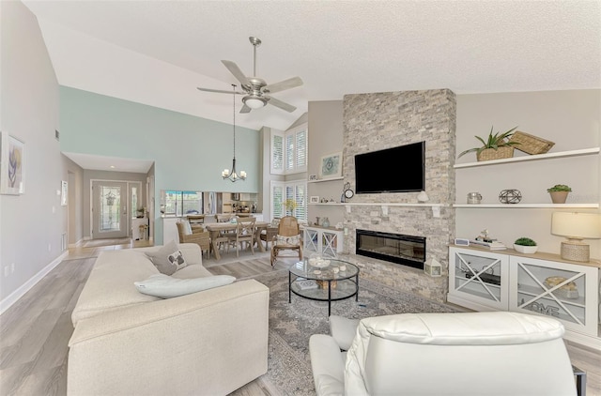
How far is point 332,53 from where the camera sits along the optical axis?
9.01 ft

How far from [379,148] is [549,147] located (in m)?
2.03

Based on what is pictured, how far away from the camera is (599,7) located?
1569 mm

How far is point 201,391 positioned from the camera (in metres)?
1.38

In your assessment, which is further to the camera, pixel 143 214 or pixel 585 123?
pixel 143 214

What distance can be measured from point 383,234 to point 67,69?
6911mm

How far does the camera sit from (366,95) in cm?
430

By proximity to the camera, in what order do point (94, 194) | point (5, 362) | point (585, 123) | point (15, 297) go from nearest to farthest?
point (5, 362), point (585, 123), point (15, 297), point (94, 194)

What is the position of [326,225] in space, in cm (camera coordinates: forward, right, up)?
(507, 55, -59)

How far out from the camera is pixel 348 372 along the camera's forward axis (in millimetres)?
869

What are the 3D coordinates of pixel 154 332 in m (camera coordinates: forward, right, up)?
(1.22, -0.75, -0.69)

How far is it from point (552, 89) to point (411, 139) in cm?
149

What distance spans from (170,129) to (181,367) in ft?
21.6

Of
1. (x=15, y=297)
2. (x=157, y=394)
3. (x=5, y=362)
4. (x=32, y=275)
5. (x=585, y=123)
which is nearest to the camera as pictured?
(x=157, y=394)

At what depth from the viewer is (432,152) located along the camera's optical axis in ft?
10.9

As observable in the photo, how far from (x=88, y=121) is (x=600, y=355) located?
28.6 ft

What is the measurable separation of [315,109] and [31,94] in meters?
4.81

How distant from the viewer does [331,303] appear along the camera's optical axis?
9.68 feet

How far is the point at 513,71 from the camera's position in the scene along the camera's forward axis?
2420 millimetres

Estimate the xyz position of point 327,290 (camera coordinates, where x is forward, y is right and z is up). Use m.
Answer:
(2.89, 0.33, -1.13)

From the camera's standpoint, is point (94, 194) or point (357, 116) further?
point (94, 194)

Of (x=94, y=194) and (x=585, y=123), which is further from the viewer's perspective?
(x=94, y=194)

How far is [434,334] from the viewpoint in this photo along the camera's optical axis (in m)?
0.74
